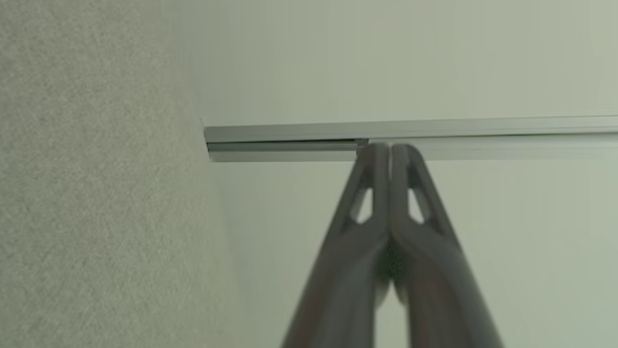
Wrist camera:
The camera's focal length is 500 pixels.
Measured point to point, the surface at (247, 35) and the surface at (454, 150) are 0.34 m apart.
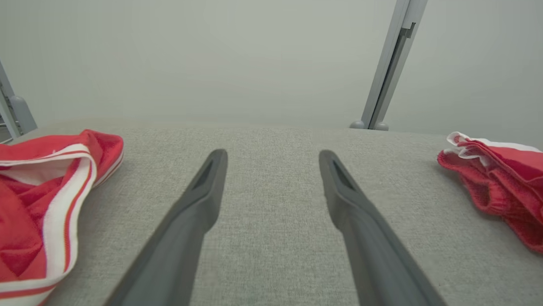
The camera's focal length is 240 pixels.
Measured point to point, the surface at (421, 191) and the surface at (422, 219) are 0.04 m apart.
